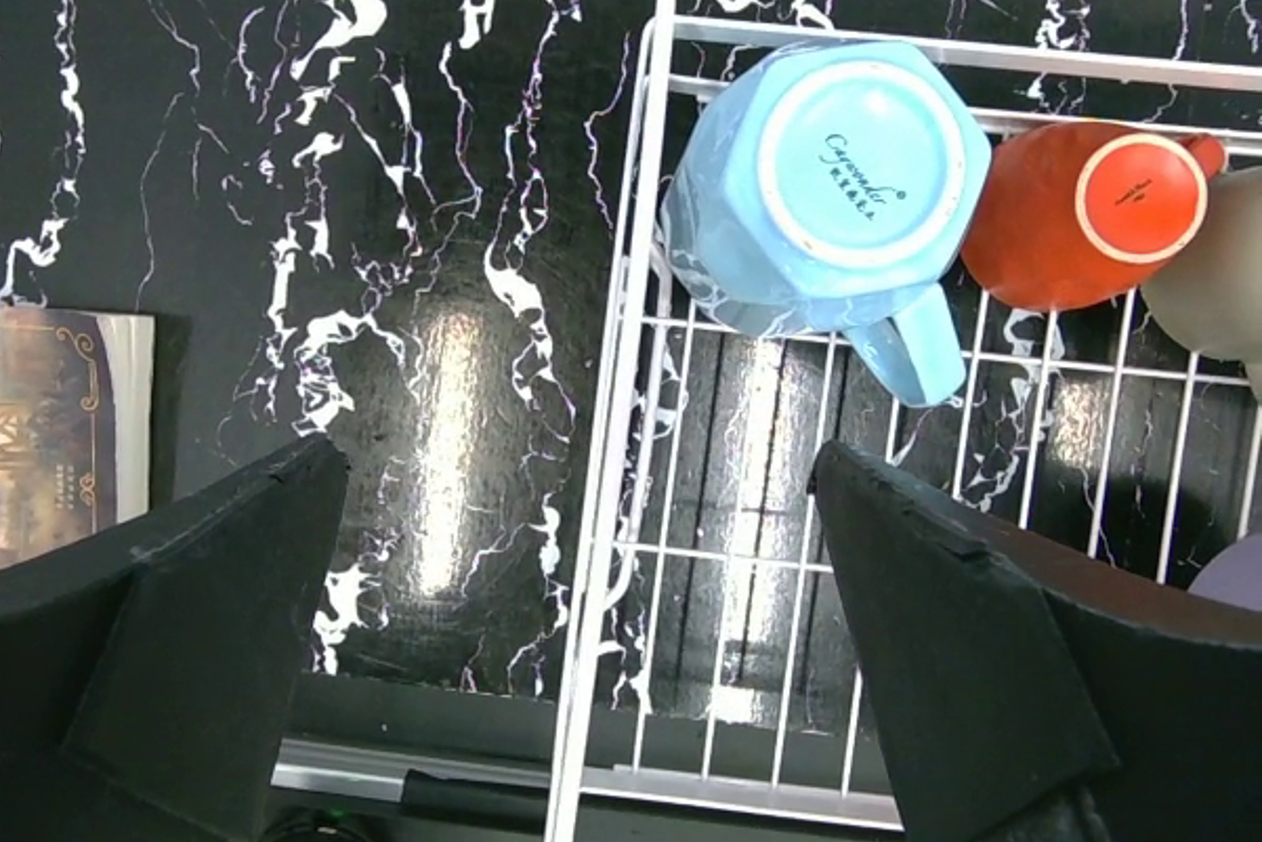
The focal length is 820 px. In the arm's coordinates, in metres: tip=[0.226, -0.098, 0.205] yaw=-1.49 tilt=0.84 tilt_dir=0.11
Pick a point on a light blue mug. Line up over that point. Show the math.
Light blue mug: pixel (826, 190)
Spot straight below the gripper: (602, 385)
Offset right in the picture ≈ 0.054 m
Offset up in the picture ≈ 0.057 m
Picture right, in the arm's axes = (cos(yaw), sin(yaw)) = (cos(-1.49), sin(-1.49)) = (0.081, -0.997)
Picture up, in the arm's axes = (-sin(yaw), cos(yaw)) = (0.997, 0.081)
Move = offset right × picture right + offset up × picture up = 0.054 × (0.081, -0.997) + 0.057 × (0.997, 0.081) = (0.061, -0.049) m
New position = tip + move = (0.226, -0.098) + (0.061, -0.049) = (0.287, -0.147) m
Distance to move = √(0.061² + (-0.049)²) = 0.078 m
Lined up before the move (within 0.02 m)? 0.078 ≥ 0.02, so no
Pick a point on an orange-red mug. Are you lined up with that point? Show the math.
Orange-red mug: pixel (1090, 204)
Spot straight below the gripper: (602, 385)
Offset right in the picture ≈ 0.145 m
Offset up in the picture ≈ 0.063 m
Picture right, in the arm's axes = (cos(yaw), sin(yaw)) = (cos(-1.49), sin(-1.49)) = (0.081, -0.997)
Picture up, in the arm's axes = (-sin(yaw), cos(yaw)) = (0.997, 0.081)
Move = offset right × picture right + offset up × picture up = 0.145 × (0.081, -0.997) + 0.063 × (0.997, 0.081) = (0.075, -0.139) m
New position = tip + move = (0.226, -0.098) + (0.075, -0.139) = (0.301, -0.237) m
Distance to move = √(0.075² + (-0.139)²) = 0.158 m
Lined up (within 0.02 m)? 0.158 ≥ 0.02, so no
